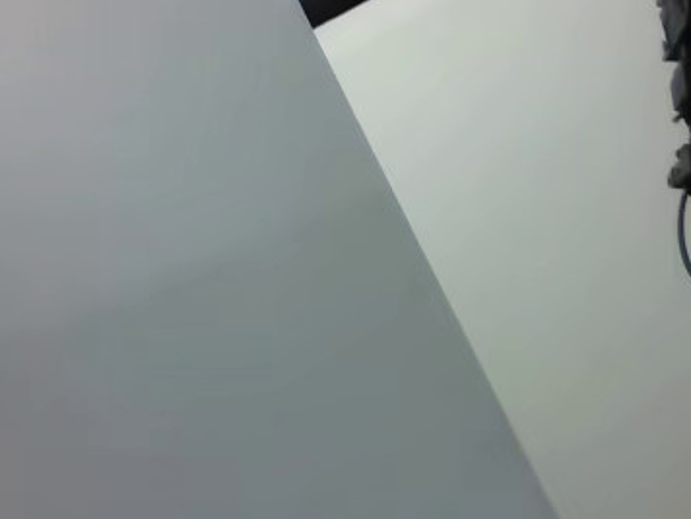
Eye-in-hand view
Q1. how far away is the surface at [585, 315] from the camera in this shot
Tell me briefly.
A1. The range from the camera to the surface at [585, 315] is 82.0 in.

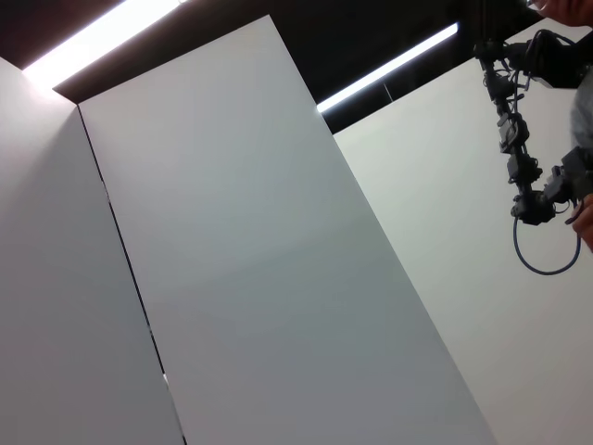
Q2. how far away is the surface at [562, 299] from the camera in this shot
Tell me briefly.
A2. The range from the camera to the surface at [562, 299] is 74.3 in.

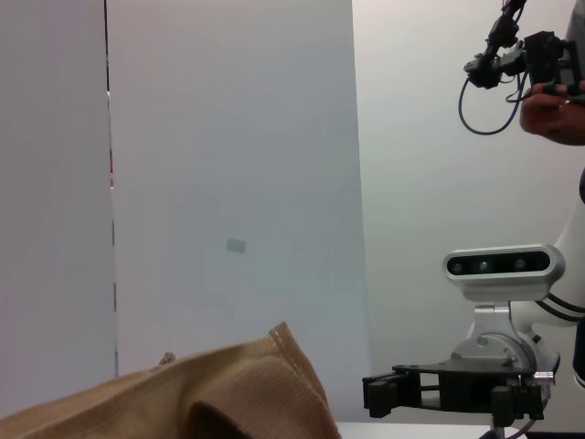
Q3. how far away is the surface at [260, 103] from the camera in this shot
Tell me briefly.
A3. The range from the camera to the surface at [260, 103] is 37.7 in.

